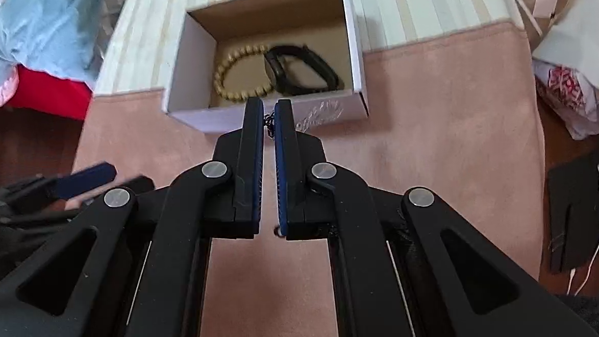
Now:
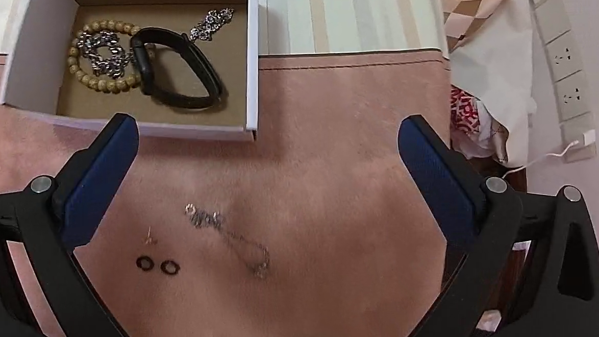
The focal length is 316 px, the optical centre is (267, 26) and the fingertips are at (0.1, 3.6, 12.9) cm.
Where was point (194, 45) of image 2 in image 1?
[312, 52]
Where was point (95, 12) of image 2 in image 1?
[230, 44]
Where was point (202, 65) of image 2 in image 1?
[321, 64]
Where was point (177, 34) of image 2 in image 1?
[299, 46]
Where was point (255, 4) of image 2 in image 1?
[351, 14]
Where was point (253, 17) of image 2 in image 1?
[350, 23]
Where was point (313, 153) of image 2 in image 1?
[416, 121]
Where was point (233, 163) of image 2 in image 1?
[354, 136]
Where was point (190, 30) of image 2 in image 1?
[307, 42]
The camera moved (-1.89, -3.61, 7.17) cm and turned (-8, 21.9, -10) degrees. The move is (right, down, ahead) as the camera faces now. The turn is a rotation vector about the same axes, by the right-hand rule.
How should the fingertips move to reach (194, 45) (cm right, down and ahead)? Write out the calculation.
Same point in image 1: (312, 52)
Lens distortion: small
Corrected for the turn = (312, 52) rotated by (8, -21.9, 10) degrees = (188, 4)
Shift in y = 4 − 45 = -41 px
Pixels from centre = 4 − 26 = -22 px
Depth = (focal length × move down − pixels from centre × move ahead) ÷ shift = (316 × (-3.61) − (-22) × 7.17) ÷ (-41) = (-1140.76 − (-157.74)) ÷ (-41) = -983.02 ÷ (-41) = 24.0 cm
Right of the camera ≈ -5.7 cm
Down from the camera ≈ 1.5 cm
From the fingertips = (right, down, depth) − fingertips = (-5.7, 1.5, 24.0) − (0.1, 3.6, 12.9) = (-5.8, -2.1, 11.1) cm
Is that point where the fingertips would close? no
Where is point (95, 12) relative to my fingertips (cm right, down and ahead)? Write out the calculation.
Same point in image 1: (230, 44)
Lens distortion: large, but it mostly cancels out here
Corrected for the turn = (230, 44) rotated by (8, -21.9, 10) degrees = (96, -20)
Shift in y = -20 − 12 = -32 px
Pixels from centre = -20 − 26 = -46 px
Depth = (focal length × move down − pixels from centre × move ahead) ÷ shift = (316 × (-3.61) − (-46) × 7.17) ÷ (-32) = (-1140.76 − (-329.82)) ÷ (-32) = -810.94 ÷ (-32) = 25.3 cm
Right of the camera ≈ -15.5 cm
Down from the camera ≈ -1.3 cm
From the fingertips = (right, down, depth) − fingertips = (-15.5, -1.3, 25.3) − (0.1, 3.6, 12.9) = (-15.6, -4.9, 12.4) cm
Is that point where the fingertips would close? no
